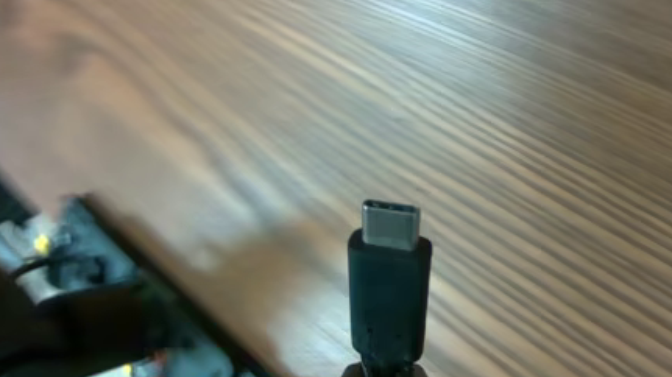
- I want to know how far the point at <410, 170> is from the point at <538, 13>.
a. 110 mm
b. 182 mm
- a
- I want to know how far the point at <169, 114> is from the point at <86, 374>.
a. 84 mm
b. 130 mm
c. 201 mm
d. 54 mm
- c
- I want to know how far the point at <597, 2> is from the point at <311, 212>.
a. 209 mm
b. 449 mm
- a
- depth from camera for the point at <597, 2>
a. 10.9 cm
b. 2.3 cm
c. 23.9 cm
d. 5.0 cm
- c
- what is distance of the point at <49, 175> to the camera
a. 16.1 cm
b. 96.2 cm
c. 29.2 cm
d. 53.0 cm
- d
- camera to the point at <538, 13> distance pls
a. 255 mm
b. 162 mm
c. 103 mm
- a
